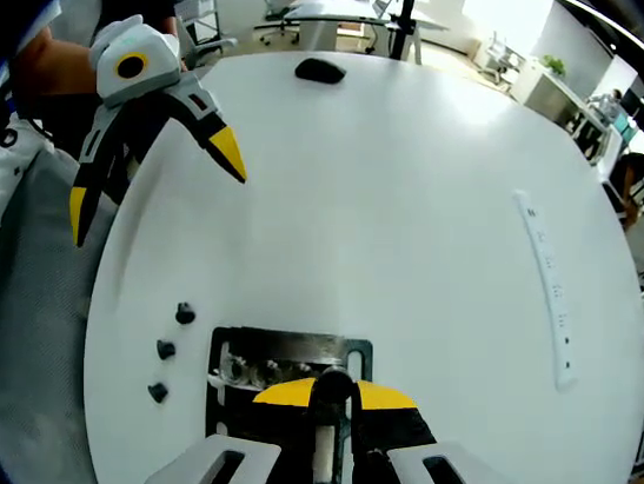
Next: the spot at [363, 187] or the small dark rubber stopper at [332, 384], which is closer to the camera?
small dark rubber stopper at [332, 384]
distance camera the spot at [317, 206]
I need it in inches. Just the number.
10.3
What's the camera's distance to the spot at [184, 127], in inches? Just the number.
13.1
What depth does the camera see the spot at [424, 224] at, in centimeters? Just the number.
26.0
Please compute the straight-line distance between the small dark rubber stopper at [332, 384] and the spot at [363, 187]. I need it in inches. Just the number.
8.6
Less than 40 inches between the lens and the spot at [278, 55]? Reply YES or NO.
YES.
